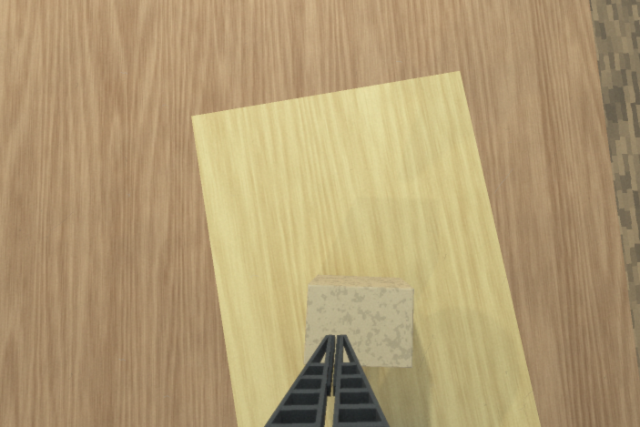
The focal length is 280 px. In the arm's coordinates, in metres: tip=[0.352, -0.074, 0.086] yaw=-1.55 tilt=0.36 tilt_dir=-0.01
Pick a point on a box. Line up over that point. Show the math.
Box: at (362, 318)
Spot straight below the gripper: (339, 322)
Error right in the picture ≈ 0.014 m
Error up in the picture ≈ 0.002 m
Picture right, in the arm's axes = (cos(yaw), sin(yaw)) = (cos(-1.55), sin(-1.55)) = (0.021, -1.000)
Picture up, in the arm's axes = (-sin(yaw), cos(yaw)) = (1.000, 0.021)
Move = error right × picture right + error up × picture up = 0.014 × (0.021, -1.000) + 0.002 × (1.000, 0.021) = (0.002, -0.014) m
Goal = tip + move = (0.352, -0.074) + (0.002, -0.014) = (0.354, -0.088) m
Distance to move = √(0.002² + (-0.014)²) = 0.014 m
Lined up already (within 0.02 m)? 0.014 < 0.02, so yes
